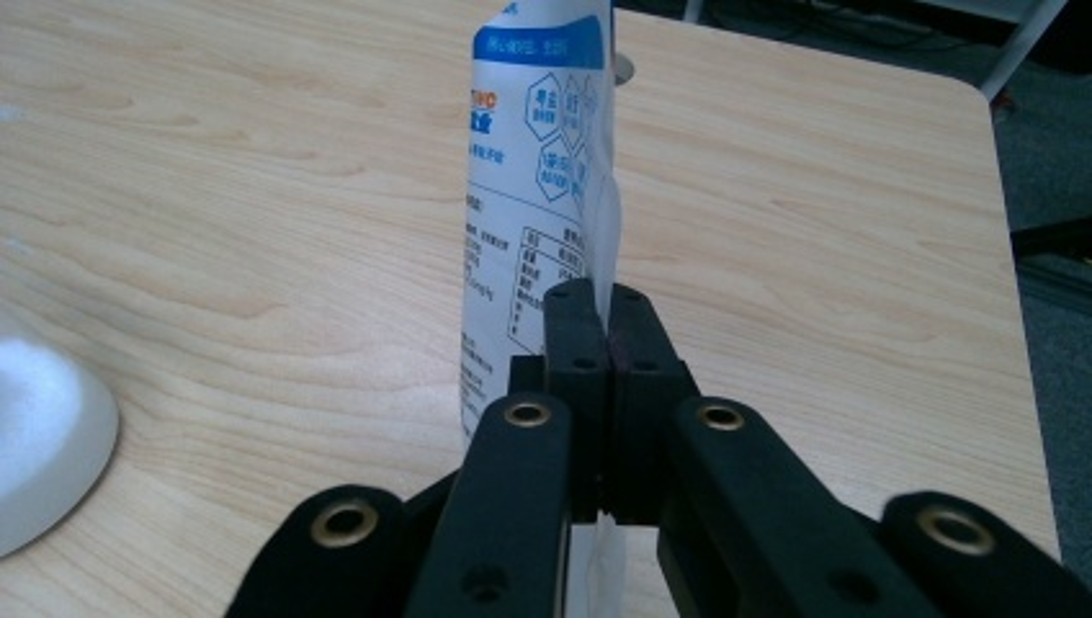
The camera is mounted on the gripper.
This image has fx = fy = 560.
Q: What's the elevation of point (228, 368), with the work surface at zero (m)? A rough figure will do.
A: 0.00m
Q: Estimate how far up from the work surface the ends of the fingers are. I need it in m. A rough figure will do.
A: 0.11m
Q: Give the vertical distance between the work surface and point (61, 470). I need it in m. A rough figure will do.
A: 0.02m
